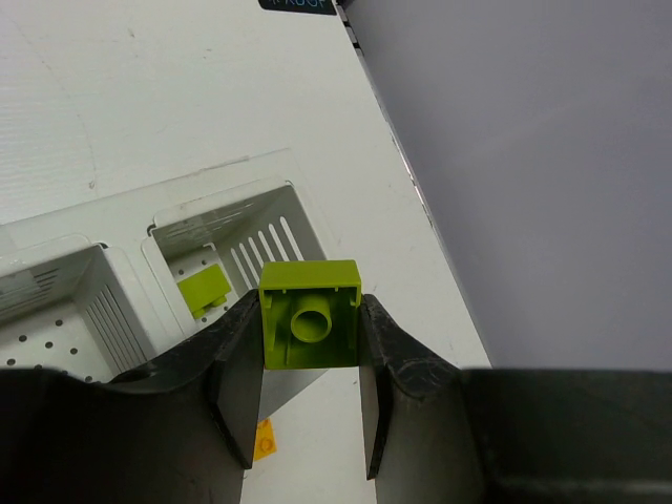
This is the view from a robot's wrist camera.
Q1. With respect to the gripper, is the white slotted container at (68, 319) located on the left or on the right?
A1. Left

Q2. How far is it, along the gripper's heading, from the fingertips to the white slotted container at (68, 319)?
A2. 32 millimeters

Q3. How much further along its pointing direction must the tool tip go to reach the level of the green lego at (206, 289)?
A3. 51 millimeters

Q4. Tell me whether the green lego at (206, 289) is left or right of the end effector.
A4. Left

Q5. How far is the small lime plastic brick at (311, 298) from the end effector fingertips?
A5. 18 millimeters

